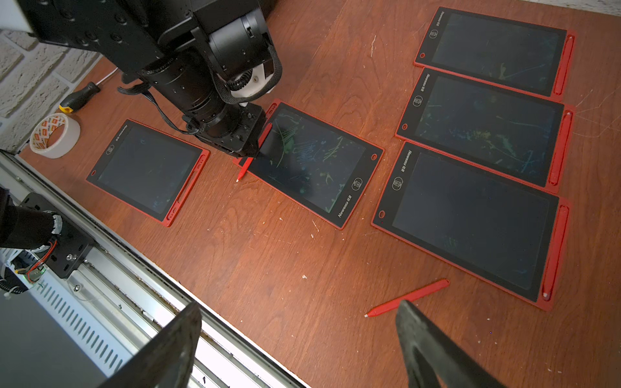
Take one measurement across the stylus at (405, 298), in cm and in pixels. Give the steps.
Physical size ~ 11.8 cm
Edges: (364, 316), (448, 281)
Size in the image = sqrt((448 - 364)**2 + (316 - 281)**2) = 91 px
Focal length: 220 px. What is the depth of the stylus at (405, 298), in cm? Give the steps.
Depth = focal length * physical size / size in the image = 220 * 11.8 / 91 = 28.5 cm
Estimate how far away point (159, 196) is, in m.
0.380
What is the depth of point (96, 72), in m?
0.501
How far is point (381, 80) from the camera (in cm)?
38.8
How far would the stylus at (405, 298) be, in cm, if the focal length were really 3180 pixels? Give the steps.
Depth = focal length * physical size / size in the image = 3180 * 11.8 / 91 = 412.4 cm
